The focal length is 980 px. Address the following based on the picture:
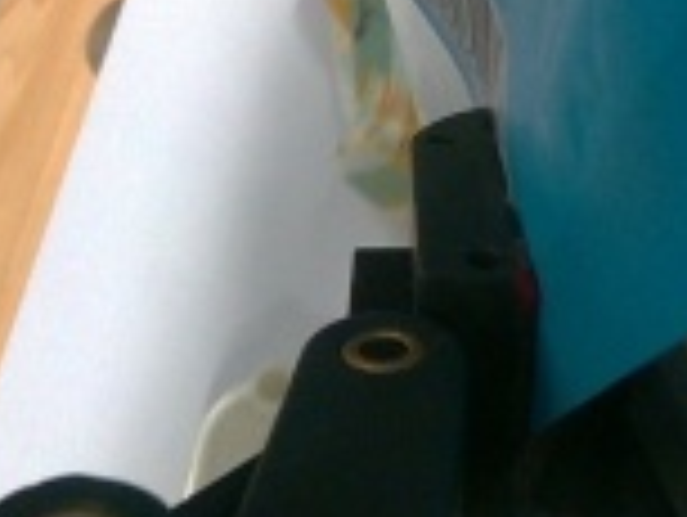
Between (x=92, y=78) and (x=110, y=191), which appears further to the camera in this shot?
(x=92, y=78)

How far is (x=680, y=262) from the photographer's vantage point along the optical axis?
0.06 metres

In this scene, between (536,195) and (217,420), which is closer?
(536,195)

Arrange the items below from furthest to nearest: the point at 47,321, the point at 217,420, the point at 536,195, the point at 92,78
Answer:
1. the point at 92,78
2. the point at 47,321
3. the point at 217,420
4. the point at 536,195

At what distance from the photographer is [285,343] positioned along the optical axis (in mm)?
388

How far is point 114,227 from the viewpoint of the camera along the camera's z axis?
0.42 m

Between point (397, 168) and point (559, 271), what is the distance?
282mm

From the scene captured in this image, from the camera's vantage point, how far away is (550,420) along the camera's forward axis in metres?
0.08

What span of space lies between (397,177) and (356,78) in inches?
1.81

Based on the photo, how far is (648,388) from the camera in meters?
0.07

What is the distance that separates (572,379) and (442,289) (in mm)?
13

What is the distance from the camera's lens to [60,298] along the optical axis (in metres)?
0.42

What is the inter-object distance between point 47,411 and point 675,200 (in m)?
0.39

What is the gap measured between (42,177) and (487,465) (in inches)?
16.15

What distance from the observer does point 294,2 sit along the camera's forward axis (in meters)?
0.42

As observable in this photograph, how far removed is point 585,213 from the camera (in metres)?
0.07

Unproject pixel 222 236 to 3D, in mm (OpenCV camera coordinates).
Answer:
(-49, -10, 406)

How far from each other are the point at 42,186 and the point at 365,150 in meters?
0.17

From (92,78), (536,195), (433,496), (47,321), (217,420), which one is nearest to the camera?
(433,496)

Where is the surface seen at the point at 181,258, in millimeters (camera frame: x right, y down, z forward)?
(-66, -1, 410)

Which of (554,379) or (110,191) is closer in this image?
(554,379)

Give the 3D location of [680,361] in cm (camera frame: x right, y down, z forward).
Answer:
(2.6, 0.8, 7.5)

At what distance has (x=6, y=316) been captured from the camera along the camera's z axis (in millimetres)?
451
